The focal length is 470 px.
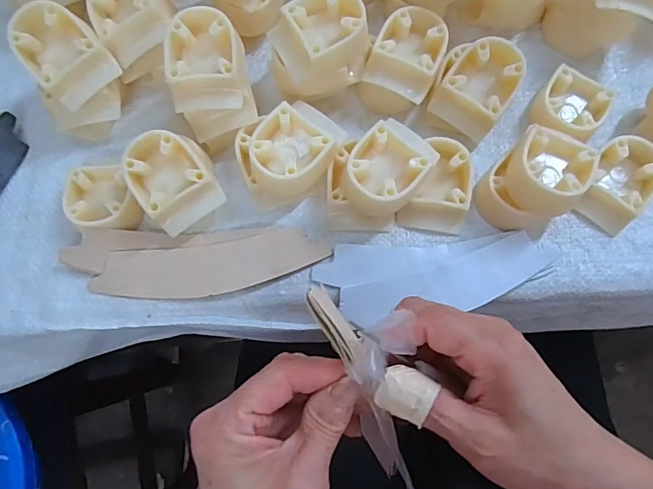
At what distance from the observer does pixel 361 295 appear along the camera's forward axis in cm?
30.5

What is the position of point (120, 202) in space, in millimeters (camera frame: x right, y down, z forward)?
(-136, -27, 306)

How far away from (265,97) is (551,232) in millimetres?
229

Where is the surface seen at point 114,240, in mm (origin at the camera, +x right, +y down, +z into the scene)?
(-140, -3, 307)

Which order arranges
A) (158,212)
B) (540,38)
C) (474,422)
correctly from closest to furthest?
(474,422) → (158,212) → (540,38)

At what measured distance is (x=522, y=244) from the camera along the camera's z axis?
0.311m

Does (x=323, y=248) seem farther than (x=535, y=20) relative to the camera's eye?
No

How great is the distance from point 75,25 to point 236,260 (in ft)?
0.603

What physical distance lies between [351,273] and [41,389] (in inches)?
16.13

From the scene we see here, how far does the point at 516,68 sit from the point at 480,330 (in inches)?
7.61

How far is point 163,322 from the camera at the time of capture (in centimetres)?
31.2

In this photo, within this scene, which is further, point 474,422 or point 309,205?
point 309,205

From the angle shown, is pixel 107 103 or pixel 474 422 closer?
pixel 474 422

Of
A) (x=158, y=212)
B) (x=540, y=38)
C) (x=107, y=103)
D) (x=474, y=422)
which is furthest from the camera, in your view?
(x=540, y=38)

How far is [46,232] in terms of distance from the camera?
320mm

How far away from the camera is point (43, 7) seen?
0.962ft

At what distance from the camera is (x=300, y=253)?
1.022 feet

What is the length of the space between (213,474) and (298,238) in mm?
161

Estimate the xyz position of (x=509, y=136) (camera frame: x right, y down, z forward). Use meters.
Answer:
(0.134, -0.079, 0.340)

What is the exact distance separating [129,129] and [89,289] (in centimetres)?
12.2

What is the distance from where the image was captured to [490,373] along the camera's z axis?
197 millimetres

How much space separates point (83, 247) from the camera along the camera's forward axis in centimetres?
30.6

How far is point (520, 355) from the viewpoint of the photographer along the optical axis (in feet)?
0.648
